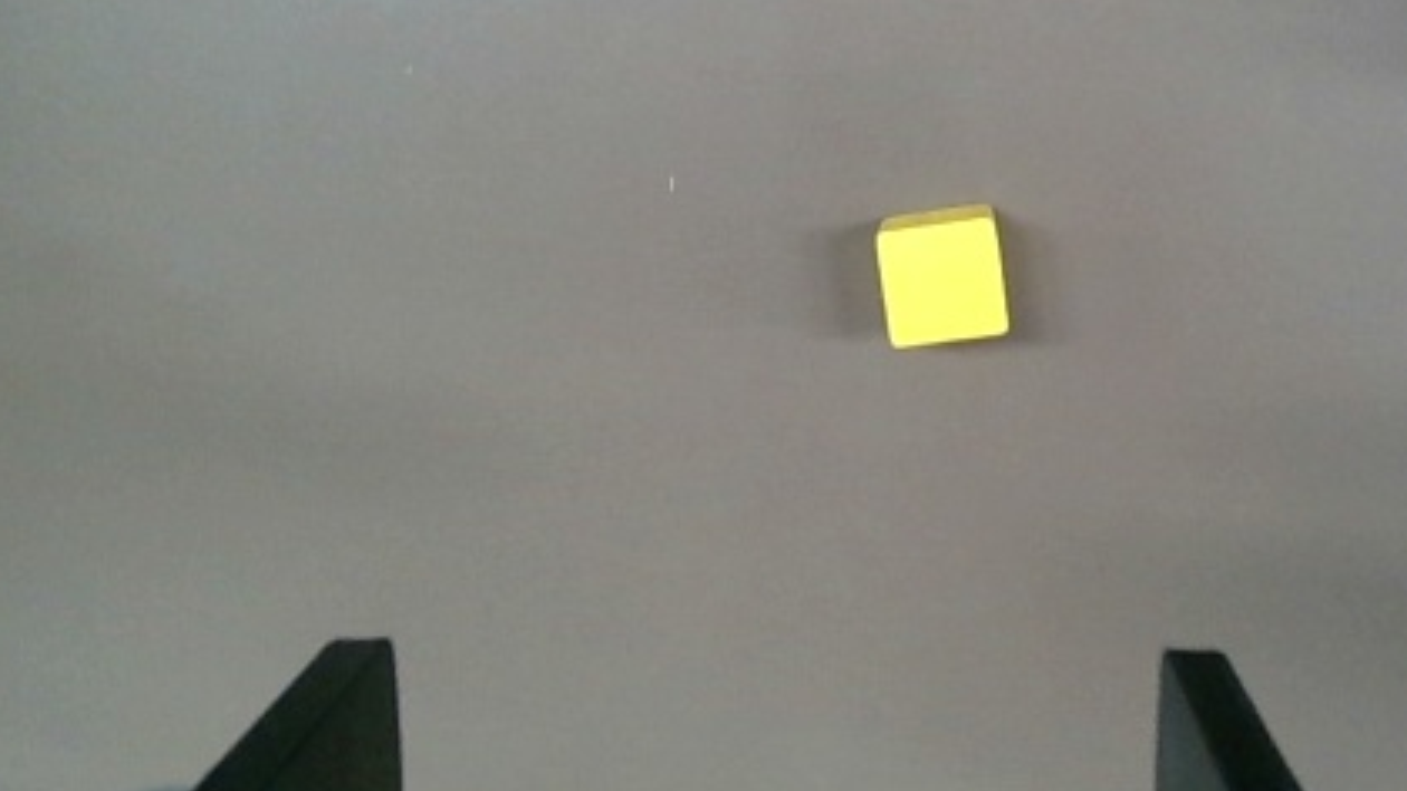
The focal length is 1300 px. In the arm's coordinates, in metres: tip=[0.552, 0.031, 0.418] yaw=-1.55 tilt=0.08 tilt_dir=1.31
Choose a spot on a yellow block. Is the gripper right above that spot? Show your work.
Yellow block: at (939, 279)
Where the gripper would land: (910, 268)
Gap right in the picture ~ 0.012 m
Gap up in the picture ~ -0.005 m
Picture right, in the arm's axes = (cos(yaw), sin(yaw)) = (cos(-1.55), sin(-1.55)) = (0.021, -1.000)
Picture up, in the arm's axes = (-sin(yaw), cos(yaw)) = (1.000, 0.021)
Move = gap right * picture right + gap up * picture up = 0.012 * (0.021, -1.000) + (-0.005) * (1.000, 0.021) = (-0.005, -0.012) m
Goal = tip + move = (0.552, 0.031) + (-0.005, -0.012) = (0.547, 0.019) m
Distance to move = sqrt((-0.005)**2 + (-0.012)**2) = 0.013 m
Lined up (within 0.02 m)? 0.013 < 0.02, so yes
